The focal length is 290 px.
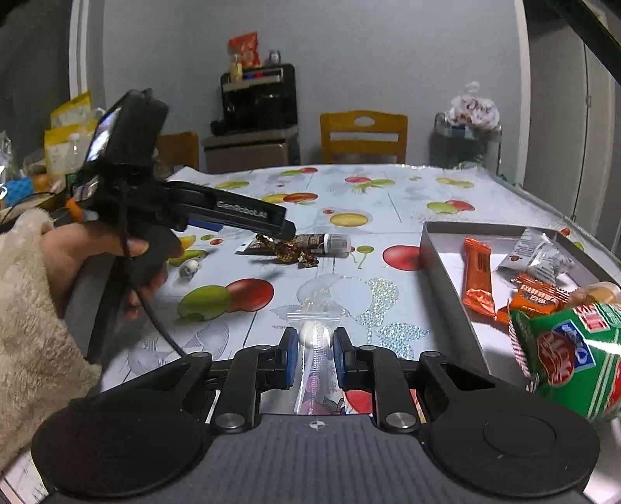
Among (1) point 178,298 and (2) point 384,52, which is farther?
(2) point 384,52

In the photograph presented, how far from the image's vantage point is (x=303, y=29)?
115.6 centimetres

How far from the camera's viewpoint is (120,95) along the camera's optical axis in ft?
3.051

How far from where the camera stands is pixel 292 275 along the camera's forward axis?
290 mm

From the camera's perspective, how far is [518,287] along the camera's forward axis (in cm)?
23.5

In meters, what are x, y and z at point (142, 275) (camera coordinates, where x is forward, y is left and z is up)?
(0.192, 0.133, -0.007)

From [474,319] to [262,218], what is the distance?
0.606ft

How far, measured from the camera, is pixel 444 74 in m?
1.183

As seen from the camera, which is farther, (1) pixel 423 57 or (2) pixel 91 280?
(1) pixel 423 57

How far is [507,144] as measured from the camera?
4.350ft

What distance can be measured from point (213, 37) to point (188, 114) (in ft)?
1.658

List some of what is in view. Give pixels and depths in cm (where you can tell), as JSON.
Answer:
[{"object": "silver packet", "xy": [537, 254], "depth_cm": 23.1}, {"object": "orange bar", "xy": [478, 277], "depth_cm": 23.5}, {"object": "smaller orange packet", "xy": [537, 296], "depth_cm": 19.0}, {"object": "table", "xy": [388, 194], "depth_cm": 51.0}, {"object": "clear packet", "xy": [315, 341]}, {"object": "green bag", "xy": [570, 352]}]

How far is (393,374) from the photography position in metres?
0.077

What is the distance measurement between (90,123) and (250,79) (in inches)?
33.75

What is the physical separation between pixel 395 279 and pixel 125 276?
0.234 meters

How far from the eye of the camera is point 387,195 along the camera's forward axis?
499 mm

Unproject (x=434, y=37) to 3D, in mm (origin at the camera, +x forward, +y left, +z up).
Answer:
(1082, -622, 1214)

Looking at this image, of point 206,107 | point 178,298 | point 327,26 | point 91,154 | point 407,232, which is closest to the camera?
point 91,154
